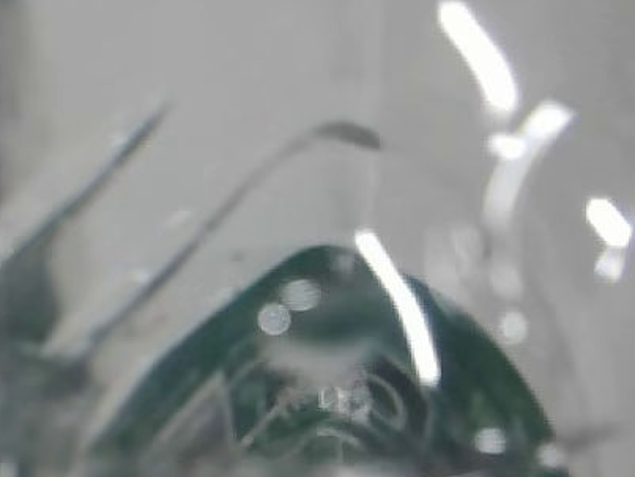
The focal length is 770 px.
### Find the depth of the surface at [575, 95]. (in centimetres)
31.4 cm

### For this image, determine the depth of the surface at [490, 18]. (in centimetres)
31.0 cm

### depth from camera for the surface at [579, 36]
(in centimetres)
31.6 cm

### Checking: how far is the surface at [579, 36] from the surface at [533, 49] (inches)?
0.8 in

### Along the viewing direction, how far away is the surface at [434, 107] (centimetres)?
30.3 cm

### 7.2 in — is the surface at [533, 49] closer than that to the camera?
No

